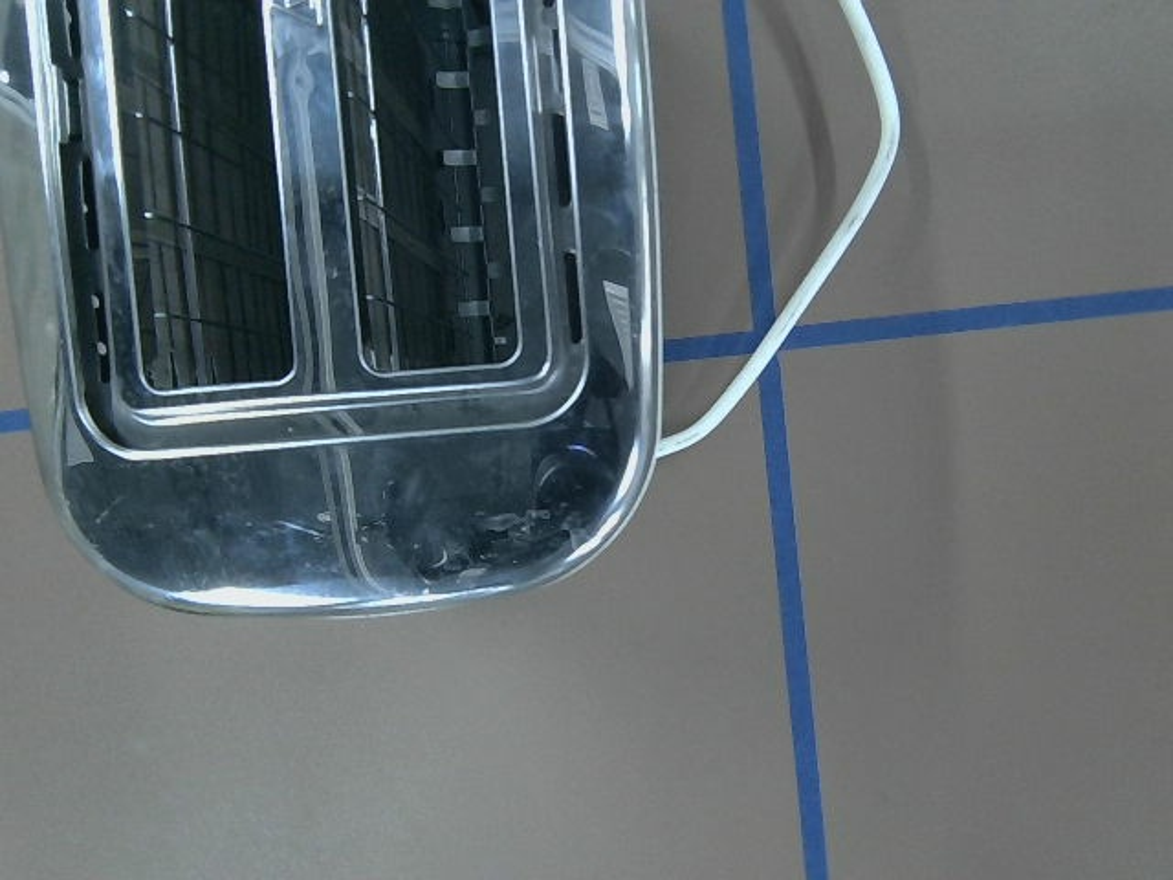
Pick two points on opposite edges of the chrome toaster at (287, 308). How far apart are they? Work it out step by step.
Real size ≈ 15.0 cm
Edge pixels: (17, 308), (657, 308)
Apparent size = 657 − 17 = 640 px
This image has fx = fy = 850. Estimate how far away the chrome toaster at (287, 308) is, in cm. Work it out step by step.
Distance = focal length × real size ÷ apparent size = 850 × 15.0 ÷ 640 = 19.9 cm
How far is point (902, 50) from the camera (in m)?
0.362
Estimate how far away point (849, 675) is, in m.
0.375
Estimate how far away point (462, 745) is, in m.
0.385
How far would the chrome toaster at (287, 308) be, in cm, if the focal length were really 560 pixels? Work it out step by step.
Distance = focal length × real size ÷ apparent size = 560 × 15.0 ÷ 640 = 13.1 cm
